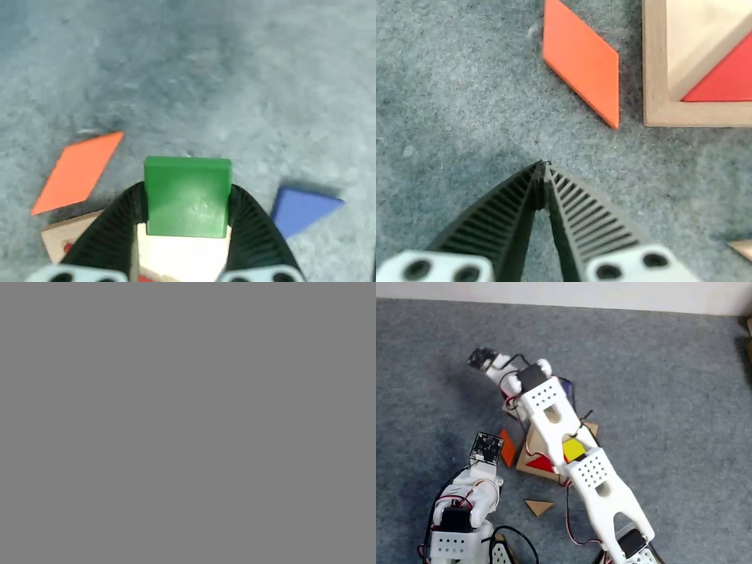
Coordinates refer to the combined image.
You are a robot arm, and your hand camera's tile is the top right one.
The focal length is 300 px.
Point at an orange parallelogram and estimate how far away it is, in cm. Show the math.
Position in the image: (583, 75)
Edges: (562, 79), (602, 38)
Span in pixels = sqrt((602 - 562)^2 + (79 - 38)^2) = 57 px
True span: about 2.6 cm
Depth = focal length * true span / span in pixels = 300 * 2.6 / 57 = 13.7 cm
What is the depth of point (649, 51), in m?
0.133
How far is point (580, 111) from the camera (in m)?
0.142
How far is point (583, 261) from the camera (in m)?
0.074
